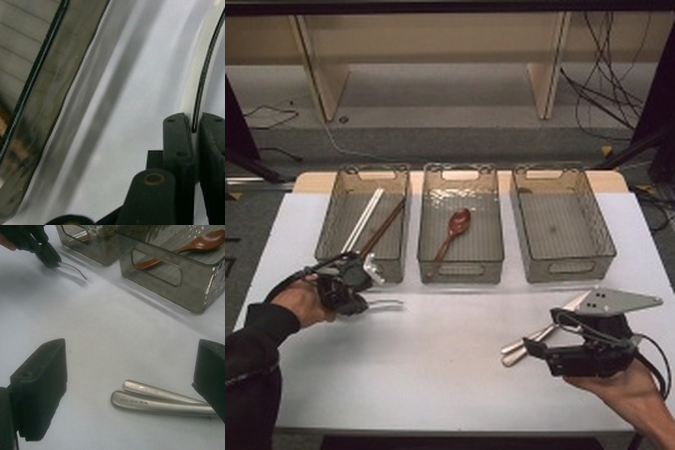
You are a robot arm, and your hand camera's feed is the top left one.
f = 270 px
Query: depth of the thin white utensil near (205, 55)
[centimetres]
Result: 10.4 cm
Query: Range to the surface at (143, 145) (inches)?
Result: 4.9 in
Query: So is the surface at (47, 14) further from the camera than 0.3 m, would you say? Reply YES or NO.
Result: NO
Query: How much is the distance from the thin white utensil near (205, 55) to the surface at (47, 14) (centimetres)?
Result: 7.9 cm
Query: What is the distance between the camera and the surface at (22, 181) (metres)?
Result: 0.134 m
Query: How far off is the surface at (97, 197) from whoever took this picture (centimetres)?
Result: 13.3 cm
